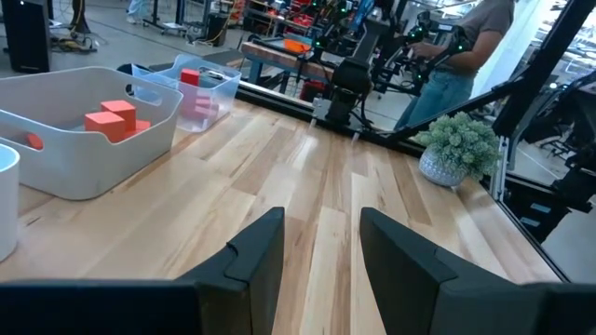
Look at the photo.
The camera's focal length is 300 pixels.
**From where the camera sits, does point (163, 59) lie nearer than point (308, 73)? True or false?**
false

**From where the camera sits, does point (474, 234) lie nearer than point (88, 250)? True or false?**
false

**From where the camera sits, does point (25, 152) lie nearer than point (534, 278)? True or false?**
true

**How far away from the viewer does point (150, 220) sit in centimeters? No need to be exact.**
31 centimetres

